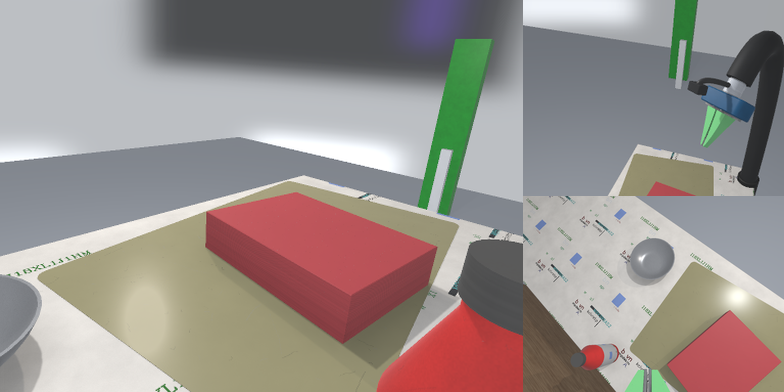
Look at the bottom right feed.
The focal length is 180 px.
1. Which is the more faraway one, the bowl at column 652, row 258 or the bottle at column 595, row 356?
bowl
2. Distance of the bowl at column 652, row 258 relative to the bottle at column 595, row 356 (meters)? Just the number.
0.366
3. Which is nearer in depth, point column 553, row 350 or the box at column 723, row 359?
box at column 723, row 359
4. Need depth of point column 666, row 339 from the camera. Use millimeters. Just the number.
554
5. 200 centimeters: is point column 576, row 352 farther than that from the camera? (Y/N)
N
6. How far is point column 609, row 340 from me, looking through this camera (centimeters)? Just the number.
58.0
